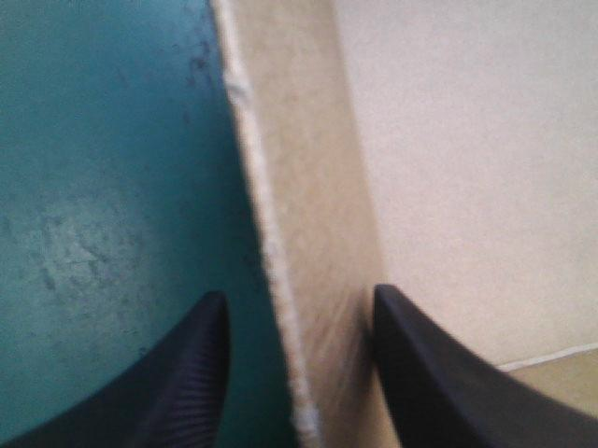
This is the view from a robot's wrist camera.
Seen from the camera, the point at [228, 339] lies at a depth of 9.8 cm.
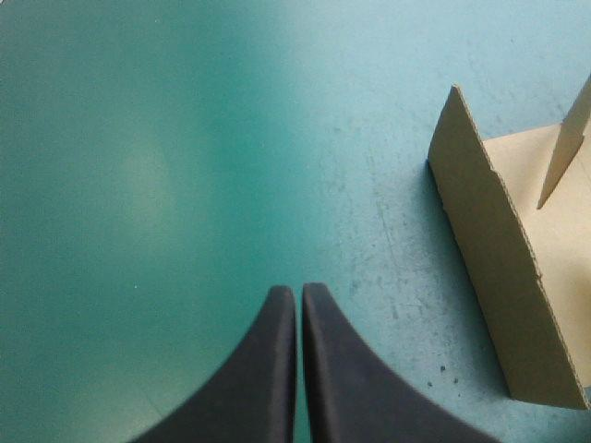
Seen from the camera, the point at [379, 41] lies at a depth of 41.6 cm.
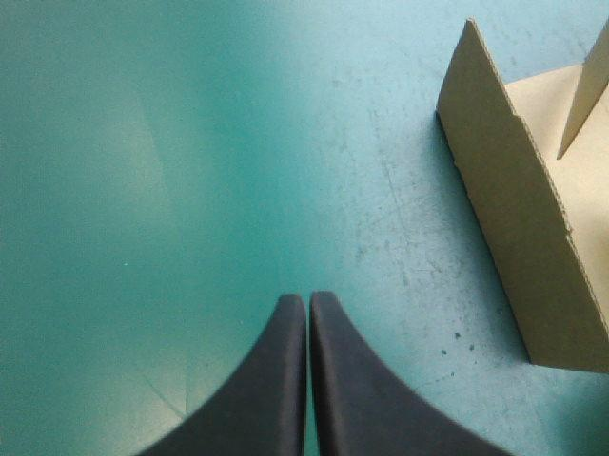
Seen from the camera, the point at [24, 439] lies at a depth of 31.6 cm.
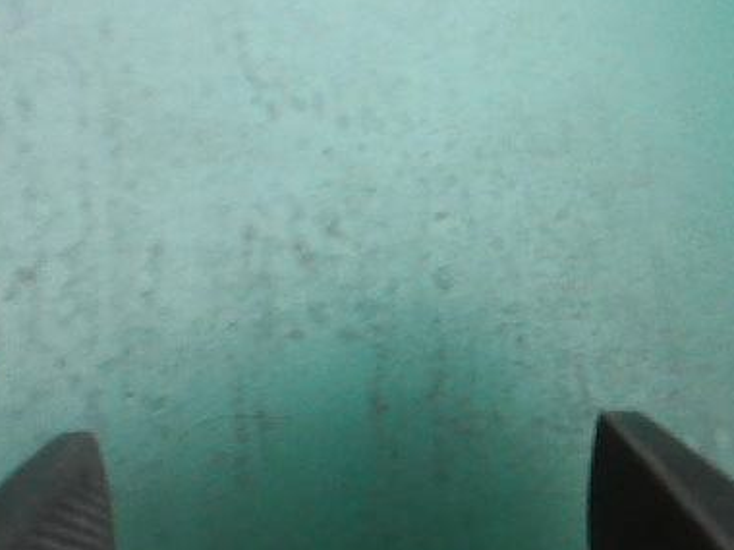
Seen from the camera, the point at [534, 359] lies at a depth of 37.4 cm.
